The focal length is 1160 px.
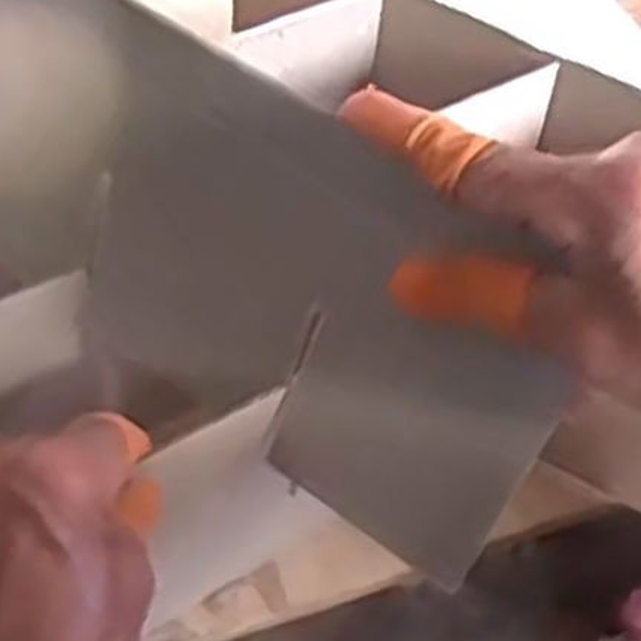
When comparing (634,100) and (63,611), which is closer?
(63,611)

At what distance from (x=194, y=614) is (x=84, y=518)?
0.190 metres

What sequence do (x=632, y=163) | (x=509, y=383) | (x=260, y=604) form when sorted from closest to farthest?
(x=632, y=163), (x=509, y=383), (x=260, y=604)

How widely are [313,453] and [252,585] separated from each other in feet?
0.393

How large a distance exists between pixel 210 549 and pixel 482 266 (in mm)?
231

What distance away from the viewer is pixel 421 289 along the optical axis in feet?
1.137

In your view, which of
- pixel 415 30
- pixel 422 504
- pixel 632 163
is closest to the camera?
pixel 632 163

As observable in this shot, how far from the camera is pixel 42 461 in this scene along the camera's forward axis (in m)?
0.313

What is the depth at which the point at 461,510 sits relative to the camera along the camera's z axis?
15.05 inches

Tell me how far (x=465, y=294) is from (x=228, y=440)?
0.367ft

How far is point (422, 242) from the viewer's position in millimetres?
340

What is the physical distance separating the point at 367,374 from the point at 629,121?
0.205 m

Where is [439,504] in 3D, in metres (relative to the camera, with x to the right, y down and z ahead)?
(0.040, 0.062, 0.386)

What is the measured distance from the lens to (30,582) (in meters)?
0.308

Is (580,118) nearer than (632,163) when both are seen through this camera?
No

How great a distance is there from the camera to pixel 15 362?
440 millimetres

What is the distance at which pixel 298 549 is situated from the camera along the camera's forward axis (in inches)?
19.92

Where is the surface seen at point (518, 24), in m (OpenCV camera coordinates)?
(0.131, -0.196, 0.783)

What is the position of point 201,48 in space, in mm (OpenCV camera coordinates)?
(-36, -82, 354)

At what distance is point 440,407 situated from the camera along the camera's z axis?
1.214ft

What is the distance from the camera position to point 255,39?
1.707 feet

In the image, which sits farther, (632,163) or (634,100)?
(634,100)

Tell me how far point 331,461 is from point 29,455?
4.90 inches
